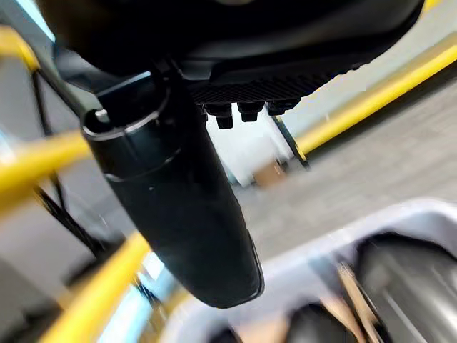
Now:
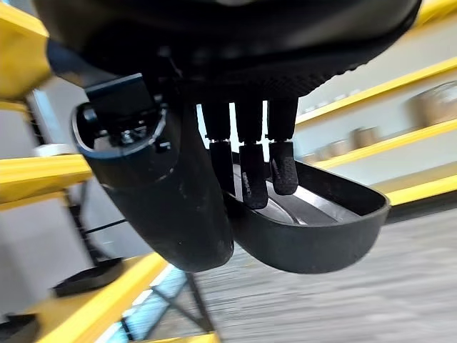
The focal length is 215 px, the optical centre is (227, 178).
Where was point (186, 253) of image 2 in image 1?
on the gripper
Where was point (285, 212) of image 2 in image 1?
hidden
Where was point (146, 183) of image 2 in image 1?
on the gripper
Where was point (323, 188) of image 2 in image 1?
moved
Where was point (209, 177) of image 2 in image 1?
on the gripper
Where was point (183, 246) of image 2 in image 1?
on the gripper
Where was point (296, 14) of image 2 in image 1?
on the gripper
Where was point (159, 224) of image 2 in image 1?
on the gripper
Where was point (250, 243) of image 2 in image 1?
on the gripper
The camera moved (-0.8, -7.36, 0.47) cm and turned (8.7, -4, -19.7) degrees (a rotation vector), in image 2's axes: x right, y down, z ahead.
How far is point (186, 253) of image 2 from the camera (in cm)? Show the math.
Same point in image 1: it moves with the camera, so can't triangulate
Depth ≈ 8.1 cm
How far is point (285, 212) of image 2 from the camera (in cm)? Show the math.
Same point in image 1: hidden, so can't triangulate
Depth ≈ 16.1 cm
